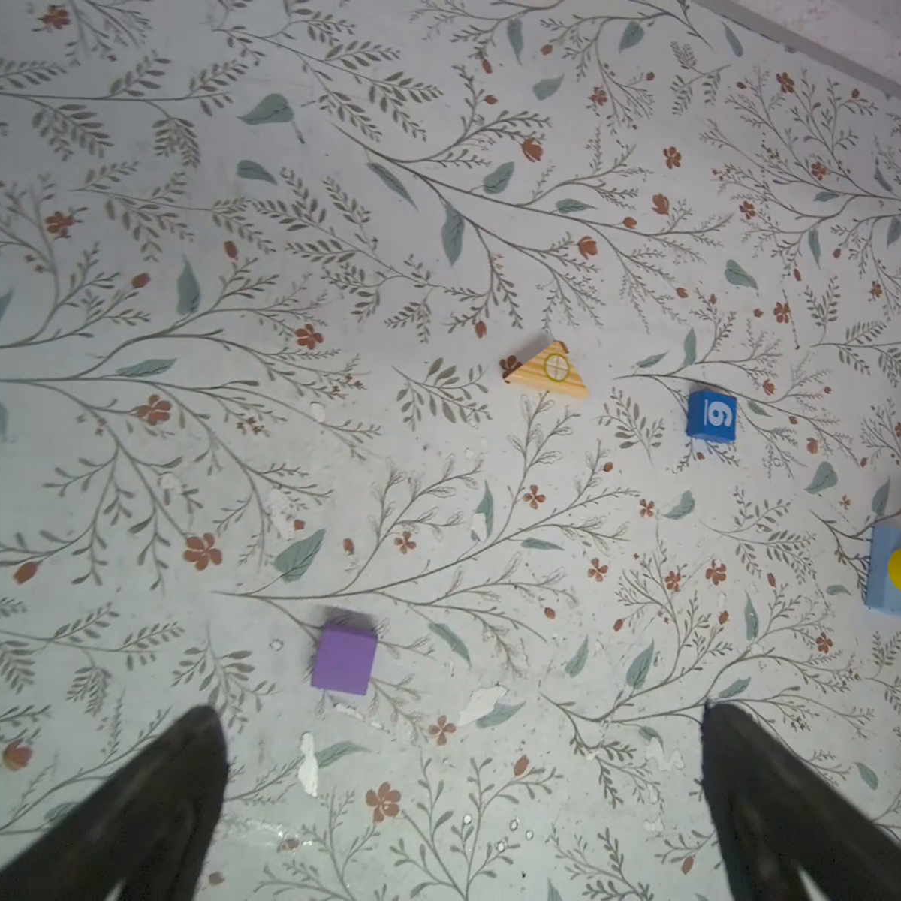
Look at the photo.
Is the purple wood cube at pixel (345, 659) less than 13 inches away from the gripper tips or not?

yes

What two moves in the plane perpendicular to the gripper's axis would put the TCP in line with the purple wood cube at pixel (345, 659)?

left: 2.6 inches, then down: 5.2 inches

